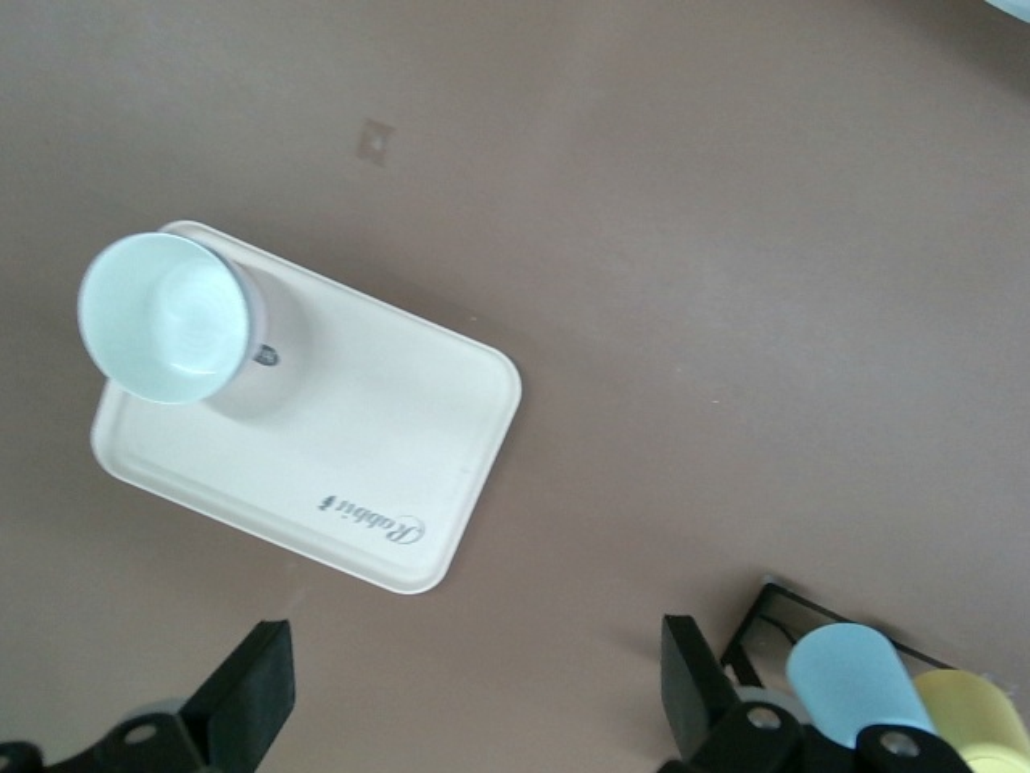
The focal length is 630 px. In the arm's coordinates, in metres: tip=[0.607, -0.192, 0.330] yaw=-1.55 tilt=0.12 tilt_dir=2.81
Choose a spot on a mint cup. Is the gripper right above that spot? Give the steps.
Mint cup: at (169, 314)
Where the gripper would land: (524, 389)
Offset right in the image ≈ -0.267 m
Offset up in the image ≈ 0.064 m
Image right, in the arm's axes = (cos(yaw), sin(yaw)) = (cos(-1.55), sin(-1.55)) = (0.021, -1.000)
Image up, in the arm's axes = (-sin(yaw), cos(yaw)) = (1.000, 0.021)
Move = offset right · image right + offset up · image up = -0.267 · (0.021, -1.000) + 0.064 · (1.000, 0.021) = (0.058, 0.268) m
Goal = tip + move = (0.607, -0.192) + (0.058, 0.268) = (0.665, 0.076) m
Length of the move = √(0.058² + 0.268²) = 0.274 m
Lined up (within 0.02 m)? 0.274 ≥ 0.02, so no
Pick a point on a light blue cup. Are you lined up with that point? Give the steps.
Light blue cup: at (845, 669)
Where the gripper would land: (524, 389)
Offset right in the image ≈ 0.214 m
Offset up in the image ≈ -0.171 m
Image right, in the arm's axes = (cos(yaw), sin(yaw)) = (cos(-1.55), sin(-1.55)) = (0.021, -1.000)
Image up, in the arm's axes = (-sin(yaw), cos(yaw)) = (1.000, 0.021)
Move = offset right · image right + offset up · image up = 0.214 · (0.021, -1.000) + (-0.171) · (1.000, 0.021) = (-0.167, -0.218) m
Goal = tip + move = (0.607, -0.192) + (-0.167, -0.218) = (0.440, -0.410) m
Length of the move = √((-0.167)² + (-0.218)²) = 0.275 m
Lined up (within 0.02 m)? 0.275 ≥ 0.02, so no
